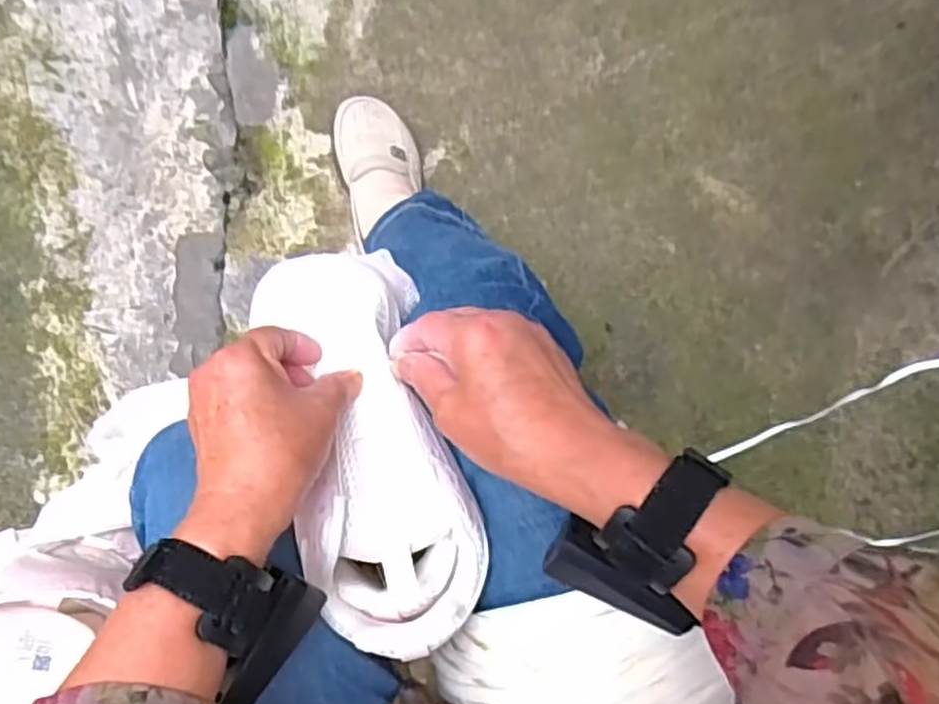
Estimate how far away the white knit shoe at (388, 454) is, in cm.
43.8
